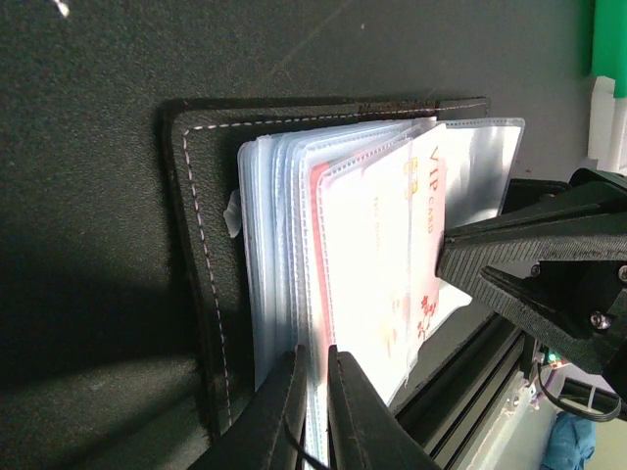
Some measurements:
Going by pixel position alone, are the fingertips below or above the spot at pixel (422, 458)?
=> Above.
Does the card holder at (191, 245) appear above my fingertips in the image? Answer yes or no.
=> Yes.
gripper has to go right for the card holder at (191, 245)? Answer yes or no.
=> No.
